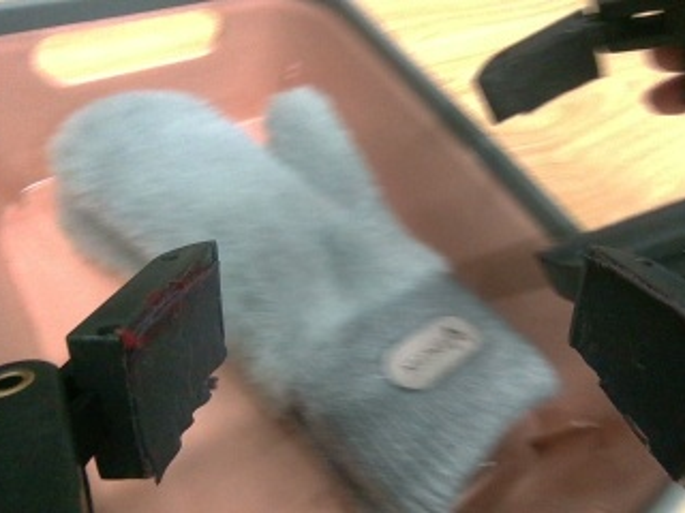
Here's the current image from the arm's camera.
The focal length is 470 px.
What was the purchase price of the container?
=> The photograph cannot tell that.
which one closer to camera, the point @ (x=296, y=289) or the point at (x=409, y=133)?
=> point @ (x=296, y=289)
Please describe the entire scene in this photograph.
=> A fuzzy grey mitten with a small oval label on its cuff lies inside a pink bin with a dark rim. The bin rests on a light wooden surface, and dark gripper jaws, one of them with red marks, extend into the view from the sides. Part of another dark device and some fingertips are visible at the upper right.
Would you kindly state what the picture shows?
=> The picture shows a soft, light grey mitten lying in a pinkish container, with black gripper parts in the foreground.
